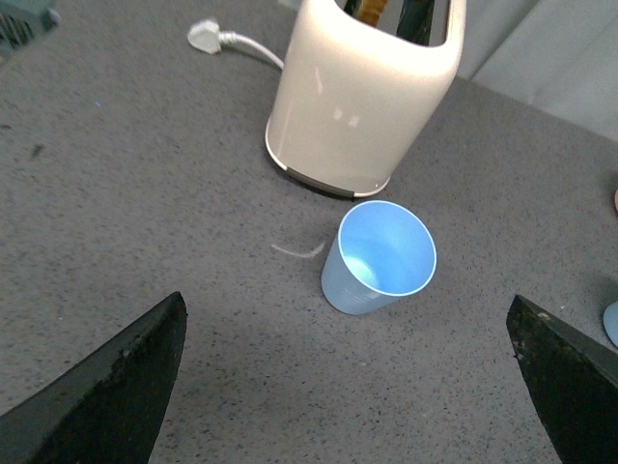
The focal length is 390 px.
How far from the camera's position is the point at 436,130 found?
49.1 cm

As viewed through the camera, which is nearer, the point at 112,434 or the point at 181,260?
the point at 112,434

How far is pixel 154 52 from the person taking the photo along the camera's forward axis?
43.3 centimetres

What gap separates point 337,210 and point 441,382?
184 mm

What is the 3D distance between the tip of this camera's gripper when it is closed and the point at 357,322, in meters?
0.241

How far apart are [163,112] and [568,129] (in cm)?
56.7

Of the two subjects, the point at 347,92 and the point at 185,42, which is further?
the point at 185,42

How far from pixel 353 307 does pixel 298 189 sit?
0.137 m

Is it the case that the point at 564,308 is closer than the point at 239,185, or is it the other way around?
the point at 239,185

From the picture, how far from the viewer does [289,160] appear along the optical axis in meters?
0.360

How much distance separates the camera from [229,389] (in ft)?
0.927

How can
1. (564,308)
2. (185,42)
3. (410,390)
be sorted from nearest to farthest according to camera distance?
(410,390), (564,308), (185,42)

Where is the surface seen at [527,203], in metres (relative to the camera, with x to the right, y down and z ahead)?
(0.267, -0.041, 0.466)

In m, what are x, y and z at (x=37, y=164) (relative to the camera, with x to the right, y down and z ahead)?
(-0.235, -0.063, 0.330)

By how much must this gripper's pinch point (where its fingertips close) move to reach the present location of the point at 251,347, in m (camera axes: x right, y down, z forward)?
(-0.055, 0.068, 0.200)

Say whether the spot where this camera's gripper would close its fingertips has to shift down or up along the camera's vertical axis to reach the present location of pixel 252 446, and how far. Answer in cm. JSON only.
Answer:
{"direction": "down", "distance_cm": 12.8}

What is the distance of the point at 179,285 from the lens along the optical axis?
31.0 centimetres

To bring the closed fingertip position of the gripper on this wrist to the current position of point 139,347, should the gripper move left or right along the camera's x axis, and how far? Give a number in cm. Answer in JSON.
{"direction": "left", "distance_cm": 4.4}

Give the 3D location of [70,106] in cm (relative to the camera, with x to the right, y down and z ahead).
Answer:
(-23.1, -12.6, 36.9)

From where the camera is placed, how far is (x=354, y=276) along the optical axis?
10.42 inches

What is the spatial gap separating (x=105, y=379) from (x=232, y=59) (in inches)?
18.09

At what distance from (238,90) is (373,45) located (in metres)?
0.217

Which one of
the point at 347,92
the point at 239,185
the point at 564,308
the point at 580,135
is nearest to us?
the point at 347,92

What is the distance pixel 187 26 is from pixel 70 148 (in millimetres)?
226

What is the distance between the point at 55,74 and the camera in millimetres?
384

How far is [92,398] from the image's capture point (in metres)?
0.065

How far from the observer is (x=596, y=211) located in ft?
1.613
